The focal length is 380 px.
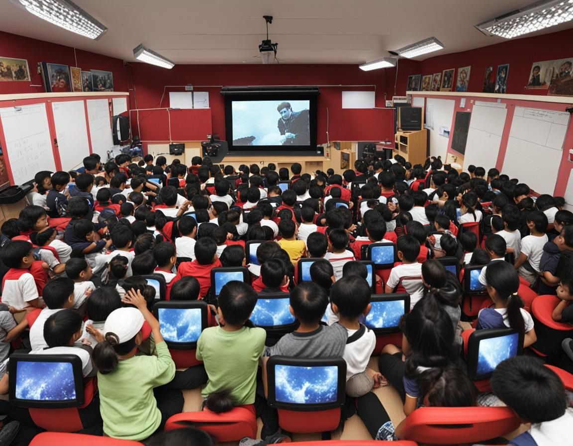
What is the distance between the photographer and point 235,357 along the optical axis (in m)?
2.01

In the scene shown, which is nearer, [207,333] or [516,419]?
[516,419]

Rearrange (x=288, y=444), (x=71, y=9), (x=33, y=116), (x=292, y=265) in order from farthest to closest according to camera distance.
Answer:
(x=33, y=116), (x=71, y=9), (x=292, y=265), (x=288, y=444)

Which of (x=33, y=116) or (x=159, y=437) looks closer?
(x=159, y=437)

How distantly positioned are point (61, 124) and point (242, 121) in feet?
18.5

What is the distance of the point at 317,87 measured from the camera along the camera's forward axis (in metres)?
11.2

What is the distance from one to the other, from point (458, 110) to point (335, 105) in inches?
166

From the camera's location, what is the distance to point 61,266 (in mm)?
3279

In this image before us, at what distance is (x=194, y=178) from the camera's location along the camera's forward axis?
20.4 feet

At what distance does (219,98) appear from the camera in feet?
38.0

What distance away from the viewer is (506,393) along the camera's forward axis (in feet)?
4.93

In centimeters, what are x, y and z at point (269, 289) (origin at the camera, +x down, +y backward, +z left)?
(48, -273, 12)

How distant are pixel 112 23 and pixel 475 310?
551 centimetres

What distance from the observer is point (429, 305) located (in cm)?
198

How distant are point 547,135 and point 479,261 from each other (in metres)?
3.39

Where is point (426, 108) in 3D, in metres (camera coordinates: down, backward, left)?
(-3.04, -10.20, -3.70)

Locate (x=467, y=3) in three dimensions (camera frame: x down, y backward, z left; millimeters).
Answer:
(-2294, -4016, -1889)

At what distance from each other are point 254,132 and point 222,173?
431 centimetres

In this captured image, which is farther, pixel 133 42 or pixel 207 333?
pixel 133 42

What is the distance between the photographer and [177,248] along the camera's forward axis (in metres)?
3.65

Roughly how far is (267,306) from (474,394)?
4.16 ft

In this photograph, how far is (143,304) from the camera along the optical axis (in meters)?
2.38

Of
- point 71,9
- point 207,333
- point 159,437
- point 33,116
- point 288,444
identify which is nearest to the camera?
point 159,437
